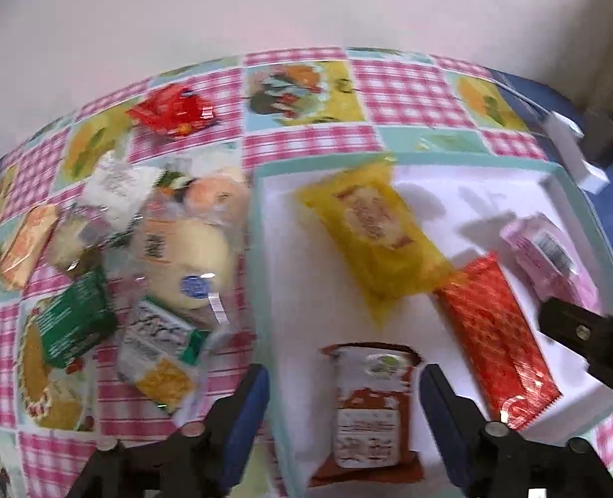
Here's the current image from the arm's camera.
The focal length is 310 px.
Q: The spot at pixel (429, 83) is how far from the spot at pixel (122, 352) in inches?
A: Roughly 16.1in.
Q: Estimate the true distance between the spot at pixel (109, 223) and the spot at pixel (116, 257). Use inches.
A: Roughly 1.4in.
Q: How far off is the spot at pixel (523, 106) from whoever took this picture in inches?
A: Roughly 12.8in.
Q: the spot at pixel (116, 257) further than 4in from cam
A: Yes.
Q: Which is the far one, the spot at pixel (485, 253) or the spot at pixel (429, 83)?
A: The spot at pixel (429, 83).
